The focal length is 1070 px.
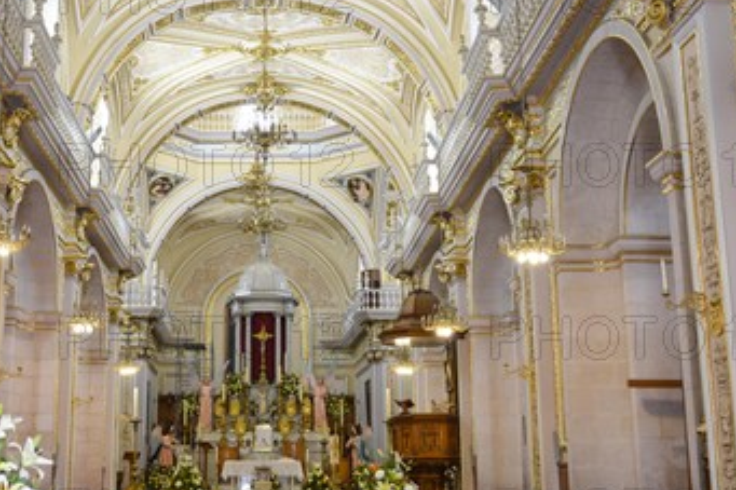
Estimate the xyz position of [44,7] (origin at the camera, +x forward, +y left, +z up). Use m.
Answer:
(15.67, 4.85, 3.56)

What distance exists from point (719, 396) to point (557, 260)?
4.75m

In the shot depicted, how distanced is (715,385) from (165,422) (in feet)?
101

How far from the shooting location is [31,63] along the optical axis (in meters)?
13.3

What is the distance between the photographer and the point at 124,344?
91.4 ft

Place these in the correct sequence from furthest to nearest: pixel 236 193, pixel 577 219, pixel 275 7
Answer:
pixel 236 193 > pixel 275 7 > pixel 577 219

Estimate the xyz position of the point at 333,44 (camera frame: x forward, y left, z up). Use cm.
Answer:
(2392, 78, 449)

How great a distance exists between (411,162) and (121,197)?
685 cm

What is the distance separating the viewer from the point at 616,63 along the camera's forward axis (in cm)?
1086

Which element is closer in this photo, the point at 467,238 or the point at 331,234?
the point at 467,238

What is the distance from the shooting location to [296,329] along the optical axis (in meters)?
38.3

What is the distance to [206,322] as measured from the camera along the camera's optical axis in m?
39.1

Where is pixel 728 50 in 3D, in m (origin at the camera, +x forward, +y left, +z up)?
(7.65, -2.48, 1.35)

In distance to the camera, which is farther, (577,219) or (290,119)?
(290,119)

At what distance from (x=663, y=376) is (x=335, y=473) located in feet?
70.4

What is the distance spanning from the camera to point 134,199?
90.0ft

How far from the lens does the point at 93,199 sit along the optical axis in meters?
18.7

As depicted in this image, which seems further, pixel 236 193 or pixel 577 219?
pixel 236 193

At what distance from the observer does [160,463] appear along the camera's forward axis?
26.6m

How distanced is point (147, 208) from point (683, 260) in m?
23.7

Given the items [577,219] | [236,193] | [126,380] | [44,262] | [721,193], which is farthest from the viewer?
[236,193]

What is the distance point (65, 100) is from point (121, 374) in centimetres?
978

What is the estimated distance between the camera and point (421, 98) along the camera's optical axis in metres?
23.4
